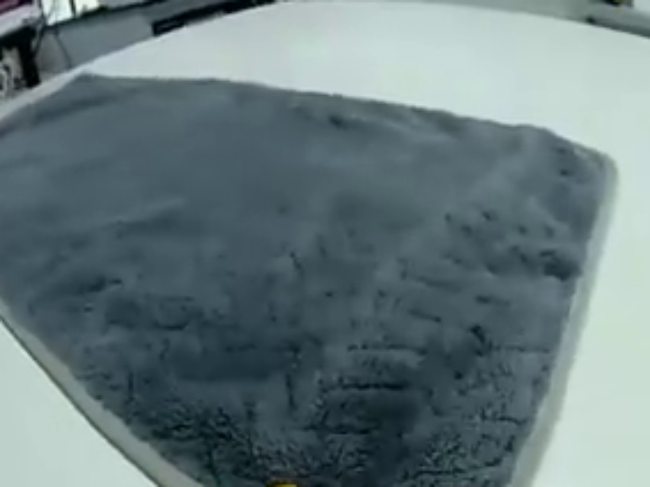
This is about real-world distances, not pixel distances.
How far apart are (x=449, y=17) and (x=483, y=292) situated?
0.82 m

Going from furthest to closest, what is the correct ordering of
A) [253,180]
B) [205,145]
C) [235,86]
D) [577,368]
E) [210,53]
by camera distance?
[210,53] → [235,86] → [205,145] → [253,180] → [577,368]

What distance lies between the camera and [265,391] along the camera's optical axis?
167mm

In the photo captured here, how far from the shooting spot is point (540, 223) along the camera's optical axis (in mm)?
235

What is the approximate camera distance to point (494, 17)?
0.87 m

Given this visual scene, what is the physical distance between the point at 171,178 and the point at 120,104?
0.24m

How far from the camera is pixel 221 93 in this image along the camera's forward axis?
47.6cm

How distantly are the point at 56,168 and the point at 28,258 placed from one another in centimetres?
14.0

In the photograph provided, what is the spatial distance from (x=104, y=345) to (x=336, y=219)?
0.13m

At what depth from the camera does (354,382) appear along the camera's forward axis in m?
0.16

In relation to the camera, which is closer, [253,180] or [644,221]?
[644,221]

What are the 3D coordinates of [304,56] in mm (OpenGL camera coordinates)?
(-29, 244, -601)

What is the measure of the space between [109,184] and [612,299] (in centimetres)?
32.6

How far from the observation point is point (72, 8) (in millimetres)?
5188

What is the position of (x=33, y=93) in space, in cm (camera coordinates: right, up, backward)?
(-50.9, 26.6, -70.7)

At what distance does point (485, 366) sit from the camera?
0.16 meters

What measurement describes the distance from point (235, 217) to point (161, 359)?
4.20 inches

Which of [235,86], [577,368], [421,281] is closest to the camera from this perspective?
[577,368]

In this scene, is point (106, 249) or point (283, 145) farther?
point (283, 145)

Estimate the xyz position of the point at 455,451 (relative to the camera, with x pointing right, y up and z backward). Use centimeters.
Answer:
(4.0, -6.4, -13.6)

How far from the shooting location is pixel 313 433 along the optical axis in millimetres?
149

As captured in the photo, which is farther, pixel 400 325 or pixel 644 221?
pixel 644 221

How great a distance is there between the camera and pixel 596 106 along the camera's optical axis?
407mm
